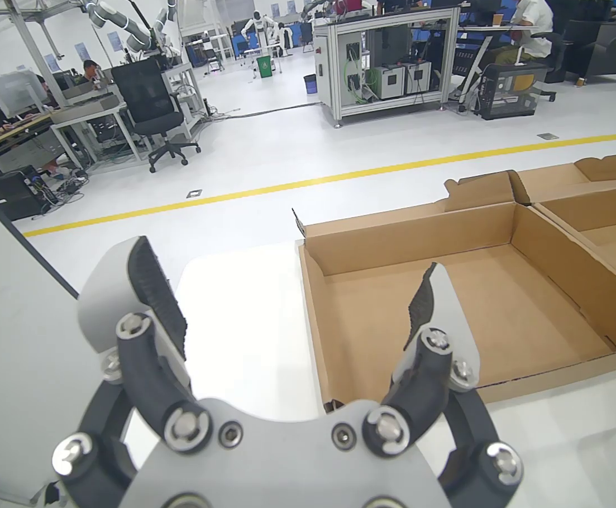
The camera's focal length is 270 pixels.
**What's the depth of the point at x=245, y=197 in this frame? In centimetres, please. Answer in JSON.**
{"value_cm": 205.5}

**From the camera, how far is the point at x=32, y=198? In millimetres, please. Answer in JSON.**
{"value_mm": 2321}

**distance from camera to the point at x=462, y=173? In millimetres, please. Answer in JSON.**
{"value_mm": 1930}

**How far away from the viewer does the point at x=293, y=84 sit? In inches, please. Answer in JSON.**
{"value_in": 178.1}

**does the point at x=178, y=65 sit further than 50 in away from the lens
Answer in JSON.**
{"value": true}

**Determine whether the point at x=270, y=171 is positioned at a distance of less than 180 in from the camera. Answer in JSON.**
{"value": true}

